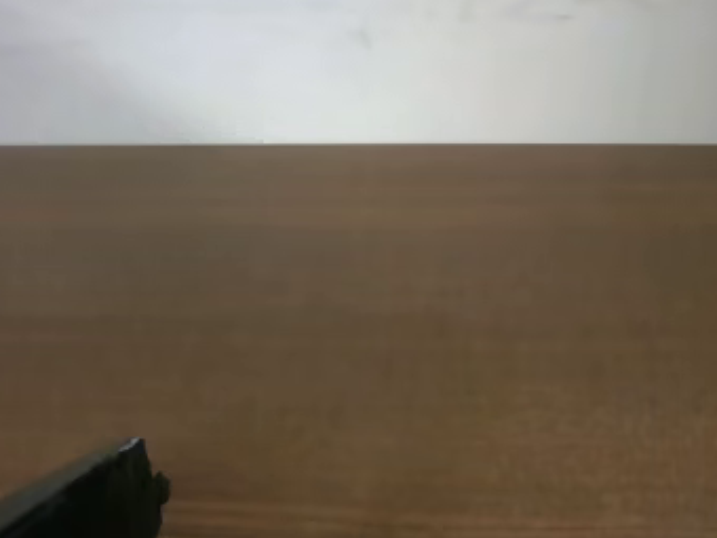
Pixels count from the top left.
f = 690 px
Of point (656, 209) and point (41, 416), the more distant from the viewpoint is point (656, 209).
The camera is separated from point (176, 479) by 31.9 cm.
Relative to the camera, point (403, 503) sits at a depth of 29.4 cm.
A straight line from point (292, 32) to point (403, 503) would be 42.6 cm long.
